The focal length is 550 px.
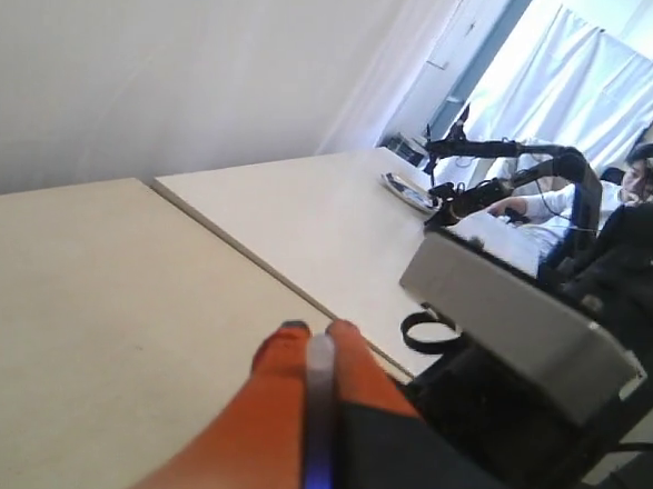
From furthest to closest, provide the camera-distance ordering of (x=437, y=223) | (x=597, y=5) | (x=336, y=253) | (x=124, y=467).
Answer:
1. (x=597, y=5)
2. (x=437, y=223)
3. (x=336, y=253)
4. (x=124, y=467)

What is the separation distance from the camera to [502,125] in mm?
2746

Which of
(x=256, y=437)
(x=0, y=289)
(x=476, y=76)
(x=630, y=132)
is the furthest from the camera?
(x=476, y=76)

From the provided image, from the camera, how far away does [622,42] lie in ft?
8.101

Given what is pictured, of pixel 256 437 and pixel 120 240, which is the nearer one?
pixel 256 437

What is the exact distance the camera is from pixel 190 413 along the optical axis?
1.861 feet

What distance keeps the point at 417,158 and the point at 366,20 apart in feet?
6.073

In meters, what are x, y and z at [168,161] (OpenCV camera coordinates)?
(-0.313, -0.164, 1.072)

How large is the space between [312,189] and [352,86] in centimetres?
40.1

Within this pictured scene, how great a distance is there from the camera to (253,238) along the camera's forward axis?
0.934 metres

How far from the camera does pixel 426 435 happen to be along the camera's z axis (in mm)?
77

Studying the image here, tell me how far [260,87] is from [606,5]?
108.35 inches

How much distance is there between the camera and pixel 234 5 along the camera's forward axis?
3.104 feet

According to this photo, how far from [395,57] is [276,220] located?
0.865 m

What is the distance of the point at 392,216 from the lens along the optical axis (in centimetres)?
144.6

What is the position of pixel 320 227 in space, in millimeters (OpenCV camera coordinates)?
(-12, -36, 1132)

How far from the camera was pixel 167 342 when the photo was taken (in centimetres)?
63.7

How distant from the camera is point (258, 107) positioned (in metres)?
1.211

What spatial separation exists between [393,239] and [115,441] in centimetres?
88.5

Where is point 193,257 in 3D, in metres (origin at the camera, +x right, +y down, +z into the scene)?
(-0.199, 0.019, 0.816)

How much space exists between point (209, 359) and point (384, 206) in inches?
36.31

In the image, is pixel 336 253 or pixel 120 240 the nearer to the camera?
pixel 120 240
